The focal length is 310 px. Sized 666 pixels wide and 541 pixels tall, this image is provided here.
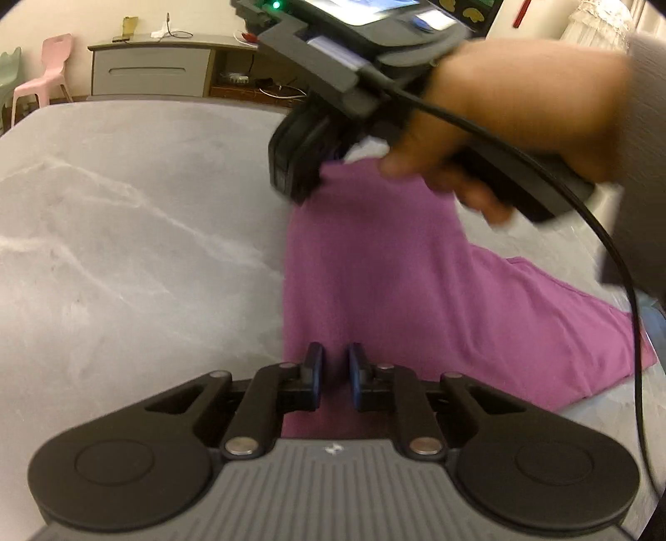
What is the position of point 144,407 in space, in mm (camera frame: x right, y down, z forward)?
(-51, 35, 66)

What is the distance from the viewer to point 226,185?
266 millimetres

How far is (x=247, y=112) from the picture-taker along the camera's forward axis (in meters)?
0.396

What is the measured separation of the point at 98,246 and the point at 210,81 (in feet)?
4.127

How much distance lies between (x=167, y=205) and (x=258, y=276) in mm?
107

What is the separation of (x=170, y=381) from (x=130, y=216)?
143 millimetres

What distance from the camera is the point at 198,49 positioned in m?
0.922

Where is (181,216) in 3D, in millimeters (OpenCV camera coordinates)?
(-123, -49, 224)

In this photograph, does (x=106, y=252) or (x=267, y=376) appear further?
(x=106, y=252)

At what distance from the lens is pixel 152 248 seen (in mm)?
195

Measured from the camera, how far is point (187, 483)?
4.6 cm

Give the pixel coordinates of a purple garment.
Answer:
(387, 271)

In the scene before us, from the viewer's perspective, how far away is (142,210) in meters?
0.214

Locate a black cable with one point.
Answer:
(589, 217)

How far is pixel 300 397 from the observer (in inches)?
3.70

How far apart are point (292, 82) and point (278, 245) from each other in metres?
1.459

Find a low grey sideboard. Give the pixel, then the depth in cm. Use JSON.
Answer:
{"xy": [150, 71], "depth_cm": 93.2}

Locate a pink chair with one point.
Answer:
(40, 83)

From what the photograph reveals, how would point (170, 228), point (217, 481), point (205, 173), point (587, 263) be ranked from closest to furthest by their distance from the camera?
point (217, 481), point (170, 228), point (205, 173), point (587, 263)

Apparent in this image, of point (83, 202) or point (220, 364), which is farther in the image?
point (83, 202)

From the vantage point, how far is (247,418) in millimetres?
70

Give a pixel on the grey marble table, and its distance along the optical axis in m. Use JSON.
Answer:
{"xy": [125, 233], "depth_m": 0.193}
